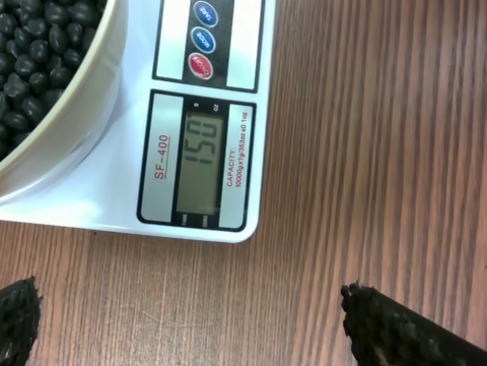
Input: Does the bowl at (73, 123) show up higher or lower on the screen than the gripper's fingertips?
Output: higher
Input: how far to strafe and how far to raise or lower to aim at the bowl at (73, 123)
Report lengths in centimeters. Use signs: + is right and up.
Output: (-3.8, 4.4)
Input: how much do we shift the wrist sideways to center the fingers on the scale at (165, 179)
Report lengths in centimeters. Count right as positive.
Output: -1.7
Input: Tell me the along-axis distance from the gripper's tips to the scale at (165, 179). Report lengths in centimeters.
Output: 8.0
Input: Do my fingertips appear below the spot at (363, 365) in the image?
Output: no
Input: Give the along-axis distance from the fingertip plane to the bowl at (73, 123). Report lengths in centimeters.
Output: 2.8
